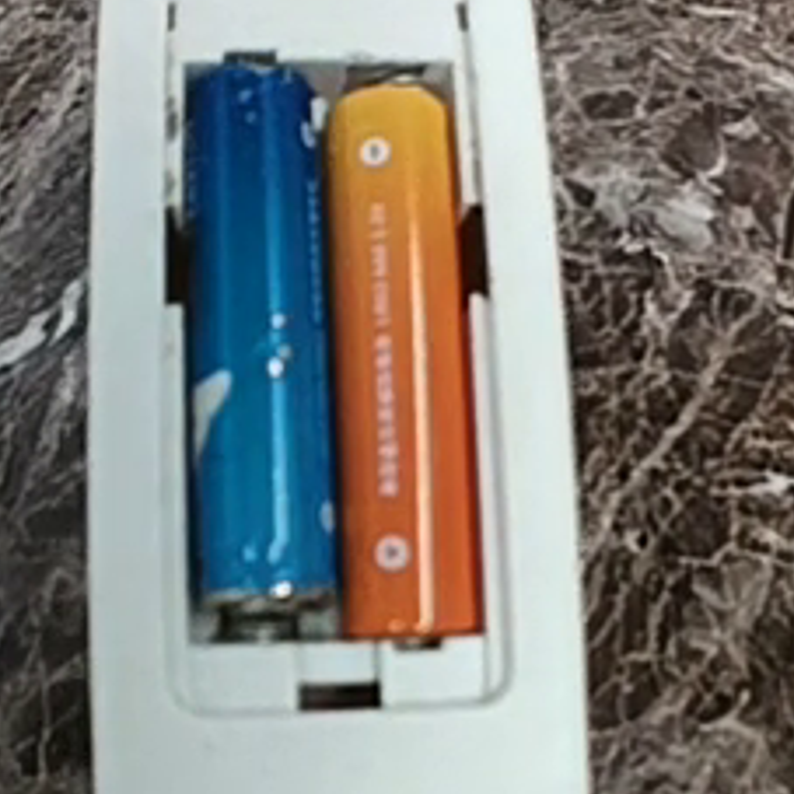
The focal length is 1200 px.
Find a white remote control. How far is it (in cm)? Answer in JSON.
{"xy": [344, 760], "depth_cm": 8.2}
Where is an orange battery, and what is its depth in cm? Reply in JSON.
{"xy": [403, 365], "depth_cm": 8.6}
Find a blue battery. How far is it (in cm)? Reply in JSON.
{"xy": [260, 344], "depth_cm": 8.6}
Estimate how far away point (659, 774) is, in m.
0.17
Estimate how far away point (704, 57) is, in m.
0.21
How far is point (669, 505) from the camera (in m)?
0.18
